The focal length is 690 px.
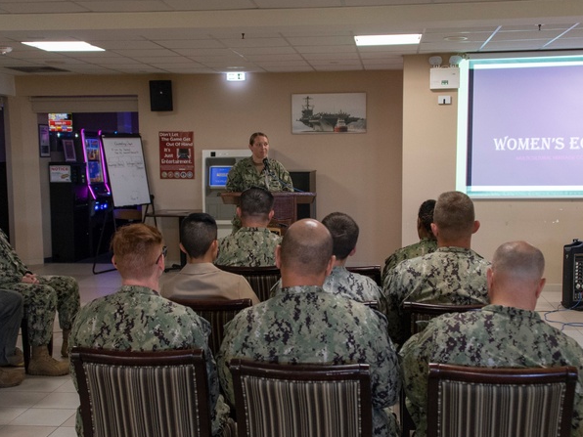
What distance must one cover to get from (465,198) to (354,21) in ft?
9.69

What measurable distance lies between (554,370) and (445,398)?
32cm

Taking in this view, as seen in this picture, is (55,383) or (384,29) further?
(384,29)

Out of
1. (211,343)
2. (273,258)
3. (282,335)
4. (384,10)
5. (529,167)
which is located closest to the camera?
(282,335)

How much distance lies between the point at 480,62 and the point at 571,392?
6254 mm

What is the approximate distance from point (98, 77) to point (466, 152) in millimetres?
5014

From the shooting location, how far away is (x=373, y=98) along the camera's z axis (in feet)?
29.8

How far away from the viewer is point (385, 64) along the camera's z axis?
329 inches

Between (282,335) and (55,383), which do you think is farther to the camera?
(55,383)

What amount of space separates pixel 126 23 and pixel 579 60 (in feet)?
15.8

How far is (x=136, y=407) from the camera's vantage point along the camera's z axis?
226 centimetres

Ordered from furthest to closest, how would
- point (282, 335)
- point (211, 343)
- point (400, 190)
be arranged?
point (400, 190) → point (211, 343) → point (282, 335)

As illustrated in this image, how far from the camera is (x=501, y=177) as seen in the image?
25.5 ft

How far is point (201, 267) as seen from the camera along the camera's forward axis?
3.28 metres

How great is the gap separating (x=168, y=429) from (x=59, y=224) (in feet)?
27.3

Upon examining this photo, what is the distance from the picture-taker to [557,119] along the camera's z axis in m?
7.63

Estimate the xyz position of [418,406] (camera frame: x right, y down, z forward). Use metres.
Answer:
(0.44, 0.65, 2.37)

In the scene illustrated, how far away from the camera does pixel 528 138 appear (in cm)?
769

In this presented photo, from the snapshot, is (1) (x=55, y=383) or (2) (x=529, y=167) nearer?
(1) (x=55, y=383)

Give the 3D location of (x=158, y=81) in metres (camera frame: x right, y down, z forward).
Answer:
(-1.77, -1.82, 9.27)

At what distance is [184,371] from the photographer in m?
2.23

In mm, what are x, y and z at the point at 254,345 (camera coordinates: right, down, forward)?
(-122, 423, 2279)

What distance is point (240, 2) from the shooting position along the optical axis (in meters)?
5.48
